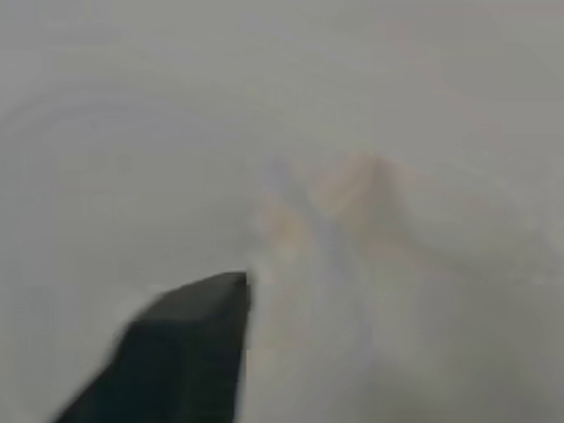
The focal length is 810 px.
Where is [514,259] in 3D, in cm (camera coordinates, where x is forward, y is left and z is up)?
(15.2, -4.5, -0.9)

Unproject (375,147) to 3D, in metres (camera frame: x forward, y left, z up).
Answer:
(0.184, -0.022, 0.015)

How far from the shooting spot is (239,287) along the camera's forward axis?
97 mm

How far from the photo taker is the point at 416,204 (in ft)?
0.55

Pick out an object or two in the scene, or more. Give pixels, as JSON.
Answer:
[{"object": "funnel", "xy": [115, 222]}]

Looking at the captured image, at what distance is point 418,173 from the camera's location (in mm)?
176

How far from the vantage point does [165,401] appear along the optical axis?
0.230 ft

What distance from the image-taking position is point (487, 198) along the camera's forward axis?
0.550 ft

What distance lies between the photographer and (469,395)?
0.12 meters

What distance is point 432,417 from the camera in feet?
0.38

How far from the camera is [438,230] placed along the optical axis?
16.1cm

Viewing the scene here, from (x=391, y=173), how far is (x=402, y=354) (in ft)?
0.18
